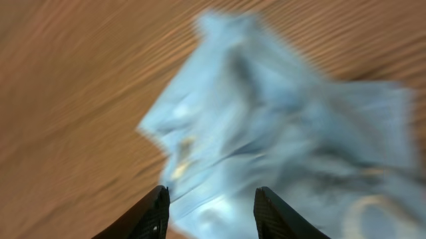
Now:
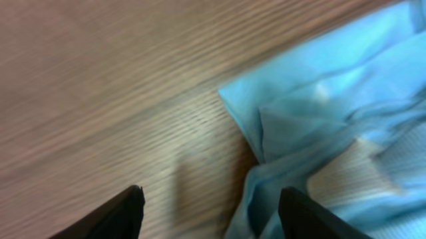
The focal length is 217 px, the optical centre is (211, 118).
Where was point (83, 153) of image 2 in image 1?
[124, 101]
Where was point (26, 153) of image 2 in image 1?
[94, 101]
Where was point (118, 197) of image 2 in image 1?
on the gripper
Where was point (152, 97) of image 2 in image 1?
[161, 63]
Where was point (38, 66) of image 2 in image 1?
[96, 46]
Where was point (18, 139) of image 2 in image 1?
[89, 93]
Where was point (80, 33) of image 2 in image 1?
[118, 22]
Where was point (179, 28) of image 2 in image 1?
[177, 13]
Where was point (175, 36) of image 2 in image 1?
[175, 19]
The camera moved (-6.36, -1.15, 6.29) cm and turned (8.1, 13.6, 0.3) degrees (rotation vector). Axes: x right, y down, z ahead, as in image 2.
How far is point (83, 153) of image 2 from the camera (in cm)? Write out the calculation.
In image 1: (124, 101)
Lens distortion: small
Corrected for the turn = (124, 101) rotated by (-8.1, -13.6, -0.3) degrees = (57, 132)
Disparity in x = 57 - 83 = -26 px
Pixels from centre = 57 - 211 = -154 px
Depth = (focal length * move right - pixels from centre * move ahead) / disparity = (217 * (-6.36) - (-154) * 6.29) / (-26) = (-1380.12 - (-968.66)) / (-26) = -411.46 / (-26) = 15.8 cm
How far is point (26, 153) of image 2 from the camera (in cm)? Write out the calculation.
In image 1: (94, 101)
Lens distortion: small
Corrected for the turn = (94, 101) rotated by (-8.1, -13.6, -0.3) degrees = (16, 132)
Disparity in y = 132 - 153 = -21 px
Pixels from centre = 132 - 118 = 14 px
Depth = (focal length * move down - pixels from centre * move ahead) / disparity = (217 * (-1.15) - 14 * 6.29) / (-21) = (-249.55 - 88.06) / (-21) = -337.61 / (-21) = 16.1 cm
